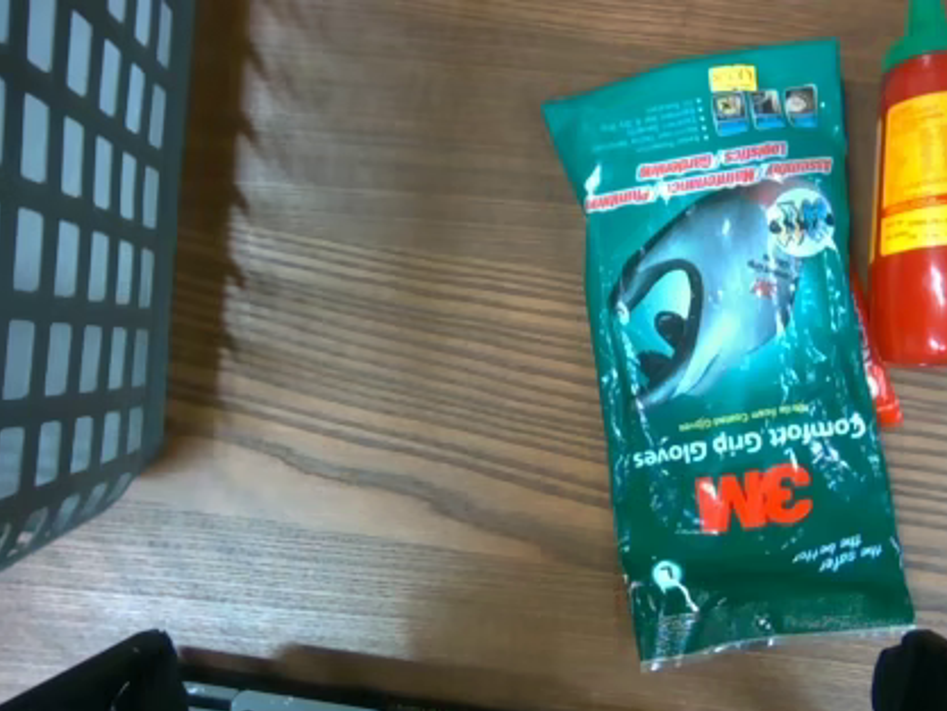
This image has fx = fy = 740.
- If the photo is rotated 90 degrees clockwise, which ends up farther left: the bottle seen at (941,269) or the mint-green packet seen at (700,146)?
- The bottle
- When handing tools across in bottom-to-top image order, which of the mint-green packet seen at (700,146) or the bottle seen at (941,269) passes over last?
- The mint-green packet
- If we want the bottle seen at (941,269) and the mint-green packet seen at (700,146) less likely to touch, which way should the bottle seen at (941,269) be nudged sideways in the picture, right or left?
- Right
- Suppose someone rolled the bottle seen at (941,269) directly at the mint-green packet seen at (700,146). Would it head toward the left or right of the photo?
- Left
